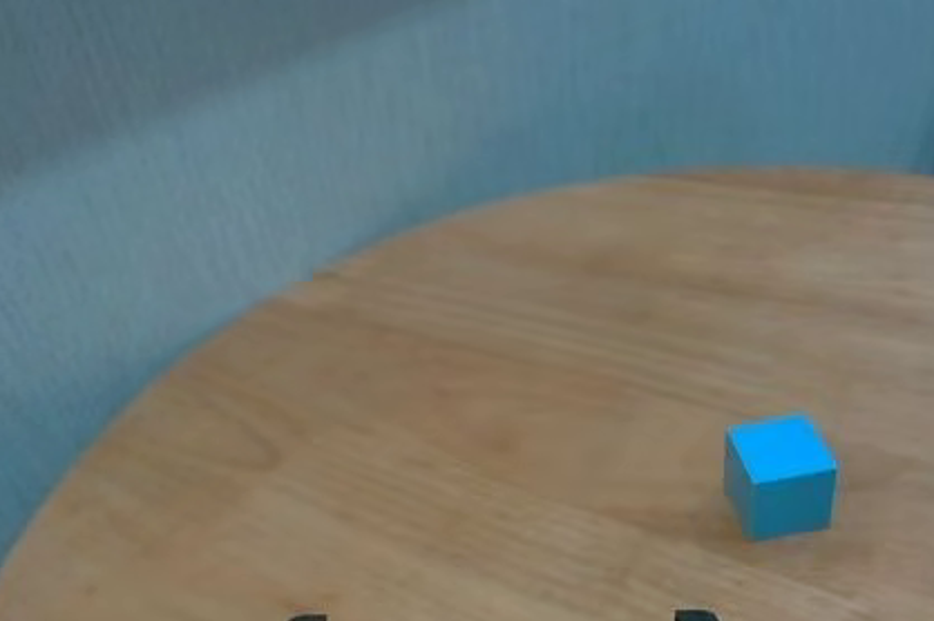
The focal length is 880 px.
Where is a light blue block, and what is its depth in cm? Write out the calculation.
Position in the image: (780, 467)
Edges: (771, 421), (790, 533)
Size in pixels = √((790 - 771)² + (533 - 421)²) = 114 px
Actual size ≈ 4.1 cm
Depth = focal length · actual size / size in pixels = 880 · 4.1 / 114 = 31.6 cm
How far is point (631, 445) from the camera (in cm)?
37.0
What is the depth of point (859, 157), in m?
0.96
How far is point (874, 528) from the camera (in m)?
0.32
